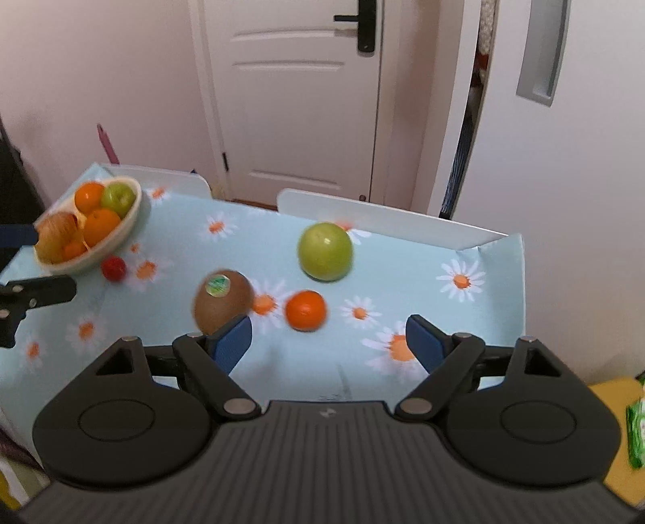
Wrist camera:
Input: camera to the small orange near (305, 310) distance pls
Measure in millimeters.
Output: about 240 millimeters
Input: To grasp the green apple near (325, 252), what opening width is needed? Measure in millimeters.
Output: about 52 millimeters
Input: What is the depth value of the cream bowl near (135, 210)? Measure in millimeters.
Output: about 333 millimeters
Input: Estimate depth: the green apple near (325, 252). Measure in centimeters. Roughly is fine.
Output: about 27 centimeters
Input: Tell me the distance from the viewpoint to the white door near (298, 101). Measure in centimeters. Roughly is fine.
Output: about 113 centimeters
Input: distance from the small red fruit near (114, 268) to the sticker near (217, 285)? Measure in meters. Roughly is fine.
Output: about 0.15 meters
